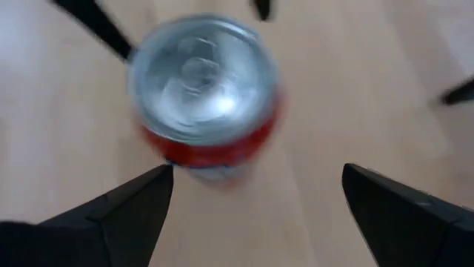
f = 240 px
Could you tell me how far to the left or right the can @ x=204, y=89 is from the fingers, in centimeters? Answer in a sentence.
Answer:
The left/right displacement of the can @ x=204, y=89 relative to the tool tip is 2.2 cm left.
